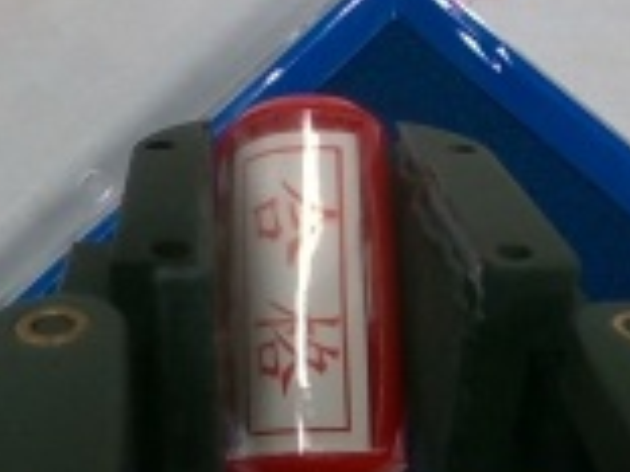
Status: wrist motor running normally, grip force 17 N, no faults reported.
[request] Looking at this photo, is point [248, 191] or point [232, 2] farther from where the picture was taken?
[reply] Of point [248, 191] and point [232, 2], the one with the larger depth is point [232, 2].
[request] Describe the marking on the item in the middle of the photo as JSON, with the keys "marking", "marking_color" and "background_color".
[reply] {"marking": "Chinese-style characters inside a rectangular border", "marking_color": "red", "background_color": "white"}
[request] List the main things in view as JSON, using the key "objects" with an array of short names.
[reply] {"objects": ["red cylindrical item", "blue box", "clear plastic piece", "dark gripper fingers", "light surface"]}
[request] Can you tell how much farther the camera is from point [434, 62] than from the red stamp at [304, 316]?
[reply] In this image, point [434, 62] is behind the red stamp at [304, 316] by roughly 54 millimetres.
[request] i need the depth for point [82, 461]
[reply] From where the picture was taken, point [82, 461] is about 62 millimetres away.
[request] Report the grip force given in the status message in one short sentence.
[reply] The grip force is 17 N.
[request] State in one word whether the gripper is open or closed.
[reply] Closed
